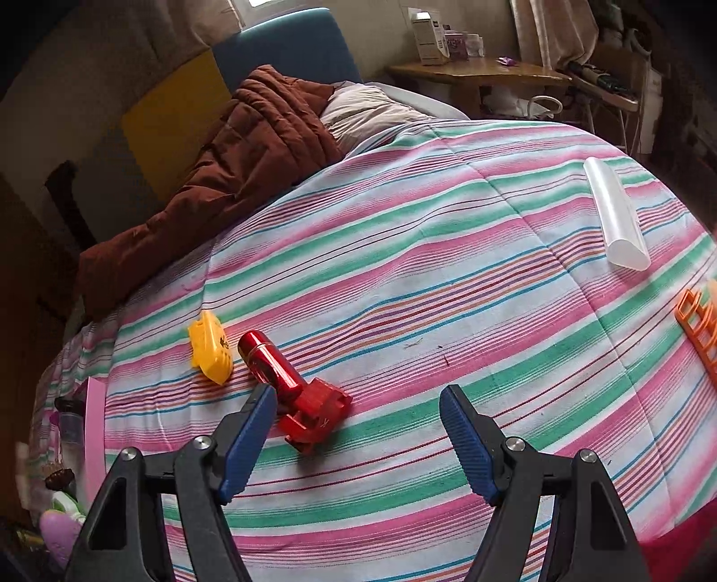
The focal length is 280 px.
- how far between point (375, 322) and point (375, 262)
Answer in cm.
- Around 5.9 cm.
- Which is farther away in this picture, point (527, 373) or point (459, 318)?
- Point (459, 318).
- If I'm looking through this camera, how far away is point (321, 509) (cm)?
- Around 13.5 cm.
- distance from camera to point (417, 376) (cm)?
- Around 16.8 cm.
- So how far away from us is point (336, 210) in this picture (cm)?
- Around 27.8 cm.
